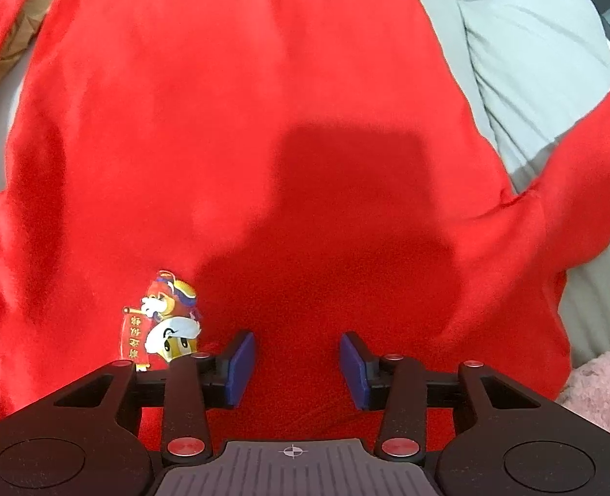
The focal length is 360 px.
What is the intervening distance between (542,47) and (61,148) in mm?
531

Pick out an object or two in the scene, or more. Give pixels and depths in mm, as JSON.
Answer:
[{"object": "red shirt", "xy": [217, 147], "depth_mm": 197}]

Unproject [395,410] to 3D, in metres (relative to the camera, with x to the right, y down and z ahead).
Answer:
(0.021, 0.036, 0.074)

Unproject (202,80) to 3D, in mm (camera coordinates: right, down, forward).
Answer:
(-67, -110, 213)

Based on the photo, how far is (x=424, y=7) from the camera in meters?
0.370

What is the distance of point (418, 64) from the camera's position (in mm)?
295

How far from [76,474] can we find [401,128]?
0.271 metres

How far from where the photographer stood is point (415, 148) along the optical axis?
25.2 centimetres

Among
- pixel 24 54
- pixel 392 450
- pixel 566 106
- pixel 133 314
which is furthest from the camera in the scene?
pixel 566 106

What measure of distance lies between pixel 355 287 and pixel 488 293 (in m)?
0.094

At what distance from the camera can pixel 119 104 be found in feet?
0.616

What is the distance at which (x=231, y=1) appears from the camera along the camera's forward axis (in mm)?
247

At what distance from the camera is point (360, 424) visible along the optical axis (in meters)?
0.156

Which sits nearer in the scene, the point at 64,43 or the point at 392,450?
the point at 392,450

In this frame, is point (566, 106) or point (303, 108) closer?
point (303, 108)

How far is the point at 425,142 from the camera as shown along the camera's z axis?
259mm

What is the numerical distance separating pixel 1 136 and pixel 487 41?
1.698ft

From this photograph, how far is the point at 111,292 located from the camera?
0.453ft
